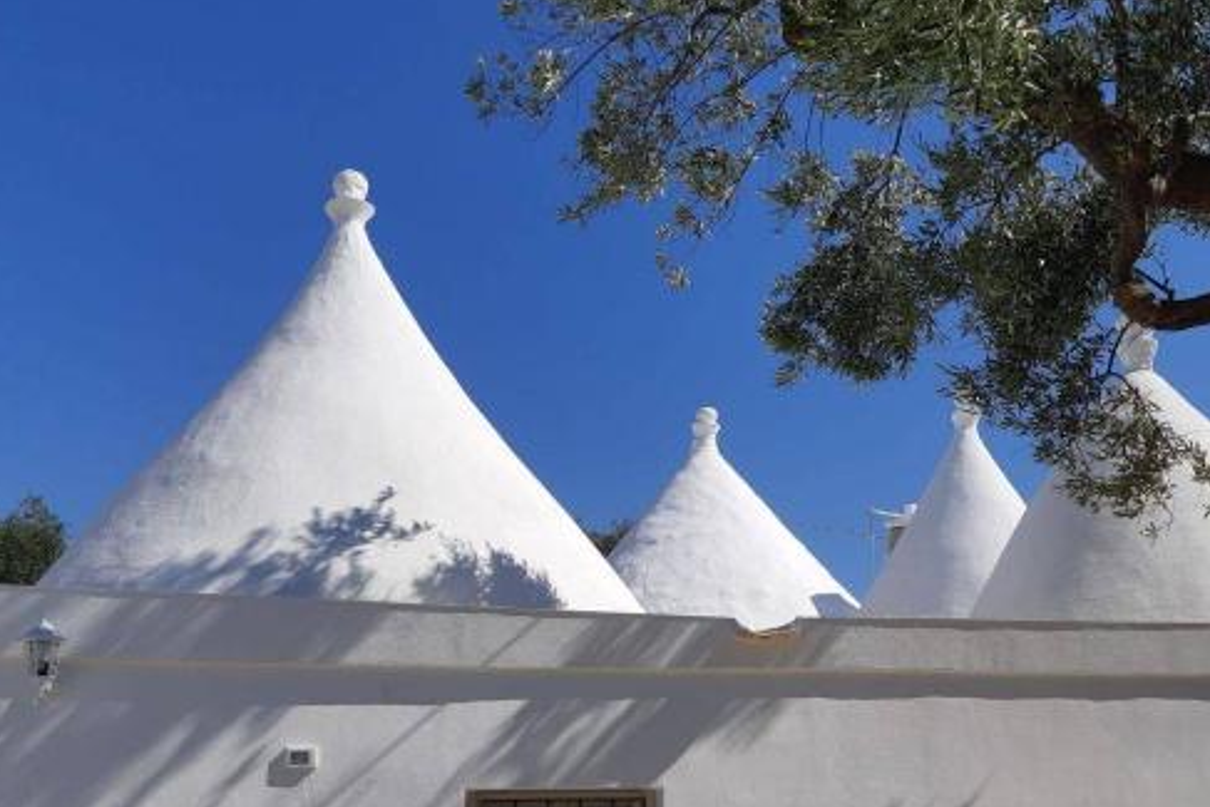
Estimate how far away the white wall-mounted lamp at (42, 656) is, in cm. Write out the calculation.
Endpoints: (54, 623), (39, 695)
Physical span ≈ 33.5 cm
Span in pixels = sqrt((54 - 39)^2 + (695 - 623)^2) = 74 px
Focal length ≈ 1070 px
Distance from the camera = focal length * physical span / span in pixels = 1070 * 33.5 / 74 = 484.4 cm
